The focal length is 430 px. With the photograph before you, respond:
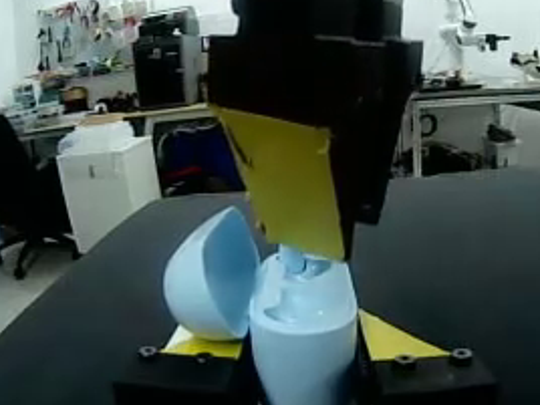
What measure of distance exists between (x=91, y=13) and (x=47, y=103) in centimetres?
82.0

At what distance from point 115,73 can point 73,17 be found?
2.249 feet

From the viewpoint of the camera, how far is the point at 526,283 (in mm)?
326

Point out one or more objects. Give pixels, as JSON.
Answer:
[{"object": "lid", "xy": [206, 275]}, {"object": "light blue earbud case", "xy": [303, 343]}]

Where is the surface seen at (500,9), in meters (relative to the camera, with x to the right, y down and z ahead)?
(1.666, -1.383, 2.525)

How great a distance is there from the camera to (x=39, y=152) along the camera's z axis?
3.357m

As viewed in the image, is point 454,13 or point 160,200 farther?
point 454,13

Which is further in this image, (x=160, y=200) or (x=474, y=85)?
(x=474, y=85)

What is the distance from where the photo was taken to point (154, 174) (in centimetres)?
244.5

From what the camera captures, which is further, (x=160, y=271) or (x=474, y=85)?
(x=474, y=85)

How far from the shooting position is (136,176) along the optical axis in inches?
88.05

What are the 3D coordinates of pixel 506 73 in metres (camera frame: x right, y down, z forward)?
(1.526, -0.812, 2.352)

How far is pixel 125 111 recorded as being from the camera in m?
2.830

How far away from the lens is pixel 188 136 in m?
2.778

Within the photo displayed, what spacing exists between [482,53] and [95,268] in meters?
2.686

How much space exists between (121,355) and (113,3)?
3346 mm

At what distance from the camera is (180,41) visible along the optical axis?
2511 millimetres

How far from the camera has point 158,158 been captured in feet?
9.228
